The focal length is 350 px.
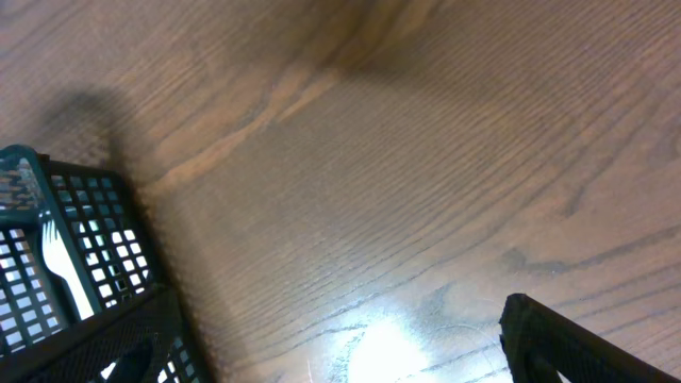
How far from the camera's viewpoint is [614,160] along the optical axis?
24.2 centimetres

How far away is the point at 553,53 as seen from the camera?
247mm

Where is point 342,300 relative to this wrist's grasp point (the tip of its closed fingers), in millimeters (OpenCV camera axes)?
(4, 55, 186)

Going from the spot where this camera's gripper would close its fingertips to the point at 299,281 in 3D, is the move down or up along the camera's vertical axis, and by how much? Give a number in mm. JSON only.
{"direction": "down", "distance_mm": 41}

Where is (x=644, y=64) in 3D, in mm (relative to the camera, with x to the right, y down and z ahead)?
(213, -87, 237)

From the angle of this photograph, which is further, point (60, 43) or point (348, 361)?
point (60, 43)

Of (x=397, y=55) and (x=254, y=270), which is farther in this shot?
(x=254, y=270)

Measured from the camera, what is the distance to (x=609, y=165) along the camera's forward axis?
24.3 centimetres

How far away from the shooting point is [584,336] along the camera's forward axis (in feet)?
0.23

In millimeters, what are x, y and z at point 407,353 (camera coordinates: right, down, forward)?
(55, 130, 272)

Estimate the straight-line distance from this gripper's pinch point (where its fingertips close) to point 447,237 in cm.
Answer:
18.9

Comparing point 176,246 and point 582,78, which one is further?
point 176,246

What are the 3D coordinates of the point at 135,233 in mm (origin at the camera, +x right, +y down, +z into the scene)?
(-173, 37, 295)

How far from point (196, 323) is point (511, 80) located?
0.33m

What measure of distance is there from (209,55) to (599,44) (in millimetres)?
301

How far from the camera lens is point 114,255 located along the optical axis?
26.0 centimetres

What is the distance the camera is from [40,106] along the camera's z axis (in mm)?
328

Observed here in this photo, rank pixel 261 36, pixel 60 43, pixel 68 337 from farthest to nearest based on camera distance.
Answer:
pixel 60 43 → pixel 261 36 → pixel 68 337

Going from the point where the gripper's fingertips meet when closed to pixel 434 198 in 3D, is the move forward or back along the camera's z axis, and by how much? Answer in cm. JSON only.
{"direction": "forward", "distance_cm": 17.0}

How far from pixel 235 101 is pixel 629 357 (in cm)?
28.9

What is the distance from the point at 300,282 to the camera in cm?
28.6

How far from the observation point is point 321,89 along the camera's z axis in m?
0.28

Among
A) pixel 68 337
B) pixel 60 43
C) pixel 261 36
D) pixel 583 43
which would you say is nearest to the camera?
pixel 68 337

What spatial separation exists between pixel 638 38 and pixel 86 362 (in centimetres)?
33.8

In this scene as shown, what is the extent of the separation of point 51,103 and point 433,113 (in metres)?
0.35

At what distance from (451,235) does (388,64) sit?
0.14m

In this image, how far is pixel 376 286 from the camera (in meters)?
0.28
